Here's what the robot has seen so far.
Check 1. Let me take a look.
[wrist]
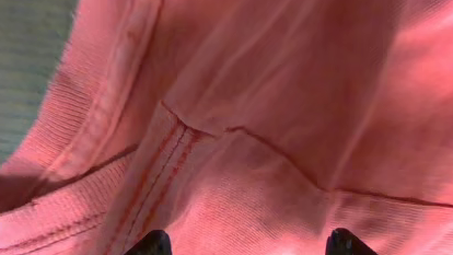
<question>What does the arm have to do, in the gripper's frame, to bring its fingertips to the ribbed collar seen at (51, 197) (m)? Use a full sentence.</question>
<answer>To touch the ribbed collar seen at (51, 197), the robot must shift its gripper 0.061 metres left, 0.003 metres up and 0.017 metres forward.</answer>
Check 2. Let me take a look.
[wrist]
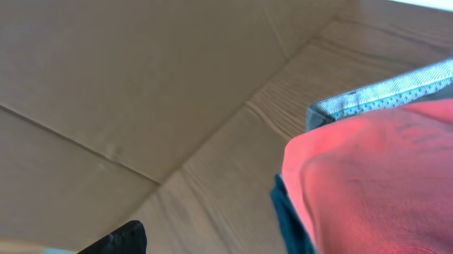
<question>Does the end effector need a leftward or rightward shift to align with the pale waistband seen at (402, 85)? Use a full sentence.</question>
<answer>To center on the pale waistband seen at (402, 85), the arm must translate right.</answer>
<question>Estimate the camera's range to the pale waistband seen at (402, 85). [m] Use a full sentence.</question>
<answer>The camera sees the pale waistband seen at (402, 85) at a depth of 0.298 metres.</answer>
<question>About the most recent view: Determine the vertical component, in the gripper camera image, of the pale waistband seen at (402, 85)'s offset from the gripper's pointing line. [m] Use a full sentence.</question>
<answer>To bring the jaws onto the pale waistband seen at (402, 85) vertically in the wrist view, the gripper should travel 0.001 metres up.</answer>
